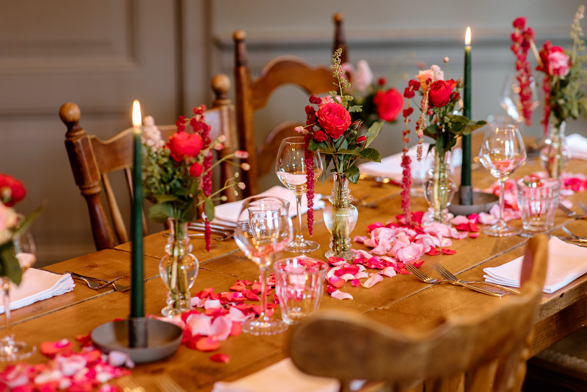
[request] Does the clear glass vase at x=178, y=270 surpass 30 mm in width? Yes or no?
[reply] yes
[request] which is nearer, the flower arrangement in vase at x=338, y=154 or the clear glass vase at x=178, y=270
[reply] clear glass vase
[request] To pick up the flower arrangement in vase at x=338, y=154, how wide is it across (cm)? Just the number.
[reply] 12.1
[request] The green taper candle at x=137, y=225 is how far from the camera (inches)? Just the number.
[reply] 43.2
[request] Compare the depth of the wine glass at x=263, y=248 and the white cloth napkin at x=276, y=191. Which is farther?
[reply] white cloth napkin
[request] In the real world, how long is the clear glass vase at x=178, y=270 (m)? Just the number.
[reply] 0.133
